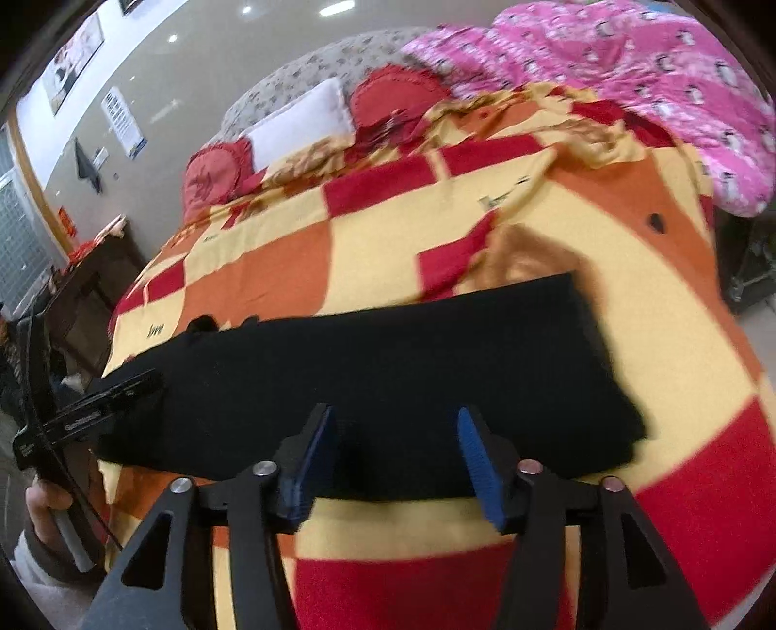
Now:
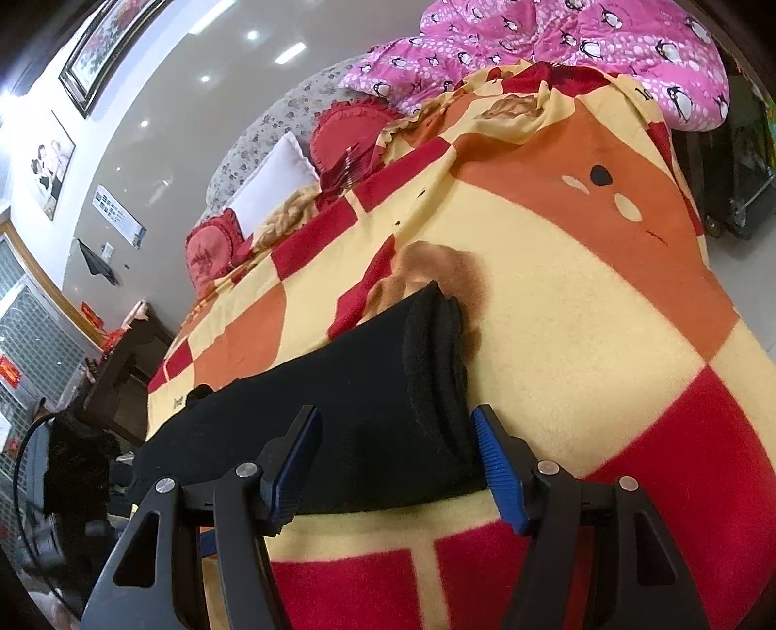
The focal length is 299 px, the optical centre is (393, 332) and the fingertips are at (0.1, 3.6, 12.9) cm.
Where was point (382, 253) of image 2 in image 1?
[483, 223]
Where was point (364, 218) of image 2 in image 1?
[446, 181]
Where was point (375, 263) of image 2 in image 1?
[477, 231]
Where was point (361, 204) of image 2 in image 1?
[447, 167]
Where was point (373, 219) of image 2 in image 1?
[456, 186]
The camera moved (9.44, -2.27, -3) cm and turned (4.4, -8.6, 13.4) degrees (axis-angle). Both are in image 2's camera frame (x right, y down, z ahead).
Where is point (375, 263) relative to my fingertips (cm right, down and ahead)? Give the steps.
In image 1: (477, 231)
Lens distortion: small
Without the rotation = (477, 231) rotated by (-4.4, 8.6, -13.4) degrees = (500, 229)
Parallax in x = 500 - 375 = 125 px
Pixels from centre = 500 - 393 = 107 px
Depth = (focal length · move right - pixels from centre · move ahead) / parallax = (299 · 9.44 - 107 · (-3)) / 125 = (2822.56 - (-321)) / 125 = 3143.56 / 125 = 25.1 cm
Right of the camera = (x - centre x) · depth / focal length = (375 - 393) · 25.1 / 299 = -1.5 cm
Down from the camera = (y - centre y) · depth / focal length = (263 - 332) · 25.1 / 299 = -5.8 cm
Offset = (right, down, depth) - fingertips = (-1.5, -5.8, 25.1) - (0.1, 3.6, 12.9) = (-1.6, -9.4, 12.2) cm
Would the fingertips close on that exact spot? no
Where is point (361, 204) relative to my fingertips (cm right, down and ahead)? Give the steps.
In image 1: (447, 167)
Lens distortion: significant, but it mostly cancels in the depth
Without the rotation = (447, 167) rotated by (-4.4, 8.6, -13.4) degrees = (454, 179)
Parallax in x = 454 - 361 = 93 px
Pixels from centre = 454 - 393 = 61 px
Depth = (focal length · move right - pixels from centre · move ahead) / parallax = (299 · 9.44 - 61 · (-3)) / 93 = (2822.56 - (-183)) / 93 = 3005.56 / 93 = 32.3 cm
Right of the camera ≈ -3.7 cm
Down from the camera ≈ -14.9 cm
Offset = (right, down, depth) - fingertips = (-3.7, -14.9, 32.3) - (0.1, 3.6, 12.9) = (-3.8, -18.5, 19.4) cm
Would the fingertips close on that exact spot? no
